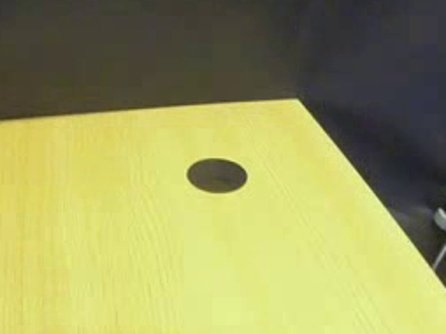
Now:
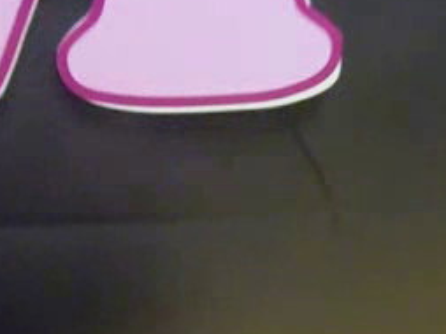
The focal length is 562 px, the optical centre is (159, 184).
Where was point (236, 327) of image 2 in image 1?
out of view
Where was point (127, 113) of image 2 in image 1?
out of view
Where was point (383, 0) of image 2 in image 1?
out of view
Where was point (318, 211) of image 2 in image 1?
out of view
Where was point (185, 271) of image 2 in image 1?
out of view
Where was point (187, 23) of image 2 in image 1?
out of view
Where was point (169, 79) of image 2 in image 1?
out of view
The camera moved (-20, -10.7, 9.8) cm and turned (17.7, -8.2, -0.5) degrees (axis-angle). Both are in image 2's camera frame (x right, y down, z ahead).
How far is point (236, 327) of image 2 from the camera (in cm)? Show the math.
Match in image 1: out of view, so can't triangulate
Estimated depth: about 42.1 cm
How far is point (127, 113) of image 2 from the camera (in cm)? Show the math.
Match in image 1: out of view, so can't triangulate
Estimated depth: about 30.3 cm
